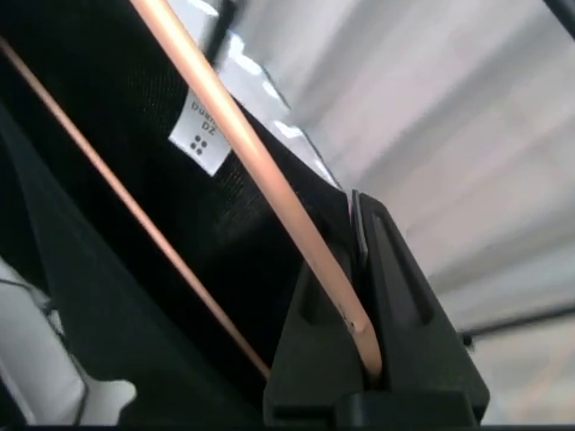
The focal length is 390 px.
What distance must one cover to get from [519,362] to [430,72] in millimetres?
980

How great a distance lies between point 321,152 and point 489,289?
84.8 centimetres

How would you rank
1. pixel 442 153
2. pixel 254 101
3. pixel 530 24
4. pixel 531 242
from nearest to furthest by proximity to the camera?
pixel 530 24
pixel 531 242
pixel 442 153
pixel 254 101

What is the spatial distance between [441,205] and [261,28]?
1016 mm

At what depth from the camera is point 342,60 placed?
139.2 centimetres

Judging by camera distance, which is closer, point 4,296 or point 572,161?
point 4,296

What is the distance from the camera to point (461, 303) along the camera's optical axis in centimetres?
129.5

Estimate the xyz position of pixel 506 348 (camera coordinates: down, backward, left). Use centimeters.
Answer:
(44.4, -123.2, -72.6)

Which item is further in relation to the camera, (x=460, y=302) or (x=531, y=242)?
(x=460, y=302)

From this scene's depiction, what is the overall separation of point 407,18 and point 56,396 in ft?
4.304

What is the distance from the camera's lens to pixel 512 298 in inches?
45.14

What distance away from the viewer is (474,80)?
3.491 ft

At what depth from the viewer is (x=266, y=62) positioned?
1708 mm

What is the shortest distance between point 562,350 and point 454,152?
67.3 centimetres

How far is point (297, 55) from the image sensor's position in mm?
1553

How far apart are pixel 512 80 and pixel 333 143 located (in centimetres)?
73.1

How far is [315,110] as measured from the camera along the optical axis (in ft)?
5.178

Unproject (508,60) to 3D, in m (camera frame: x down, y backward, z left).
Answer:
(-0.410, -0.979, -0.583)

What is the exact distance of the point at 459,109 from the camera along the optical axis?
1.131 meters

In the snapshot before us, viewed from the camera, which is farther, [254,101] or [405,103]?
[254,101]

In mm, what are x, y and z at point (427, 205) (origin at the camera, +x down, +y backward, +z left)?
(-36, -1345, -494)

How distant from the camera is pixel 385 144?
54.84 inches

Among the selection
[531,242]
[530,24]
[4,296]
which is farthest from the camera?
[531,242]
